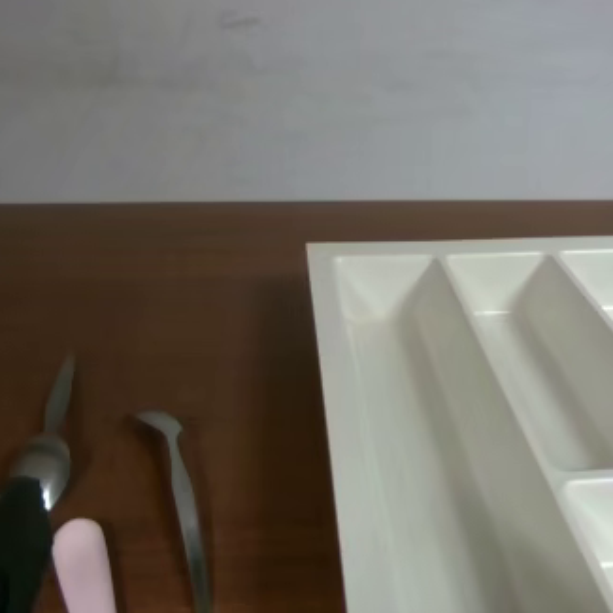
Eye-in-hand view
<question>Exercise: find the lateral displacement from the fingertips to the spoon @ (42, 464).</question>
<answer>Left 149 millimetres</answer>
<question>What distance along the pointing axis separates the jaws from the spoon @ (42, 464)?</question>
<answer>162 millimetres</answer>
